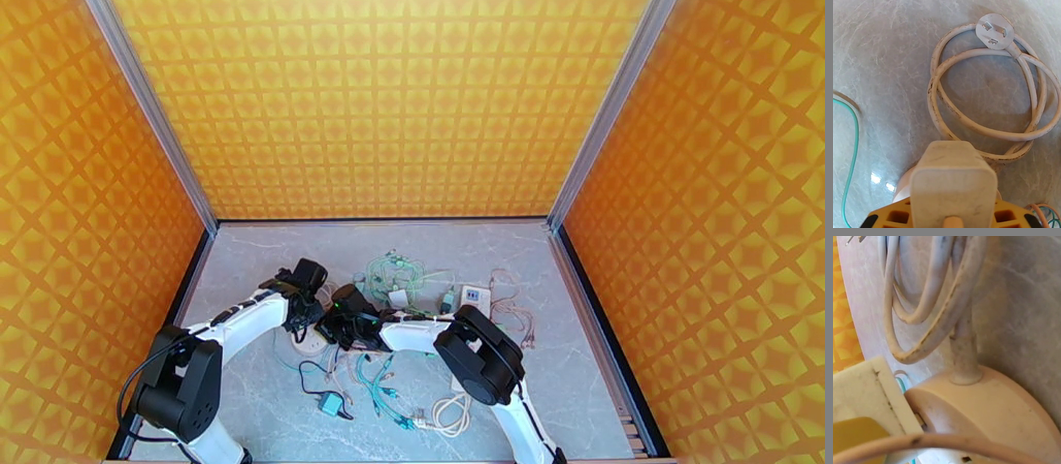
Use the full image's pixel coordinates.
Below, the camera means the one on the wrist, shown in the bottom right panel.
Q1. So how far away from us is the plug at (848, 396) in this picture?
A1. around 9.2 centimeters

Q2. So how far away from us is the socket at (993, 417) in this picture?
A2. around 7.6 centimeters

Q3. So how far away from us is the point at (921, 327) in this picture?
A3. around 15.4 centimeters

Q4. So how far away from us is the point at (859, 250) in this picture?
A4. around 24.6 centimeters

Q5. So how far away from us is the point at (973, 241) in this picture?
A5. around 6.8 centimeters

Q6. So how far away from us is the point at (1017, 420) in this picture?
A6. around 7.5 centimeters

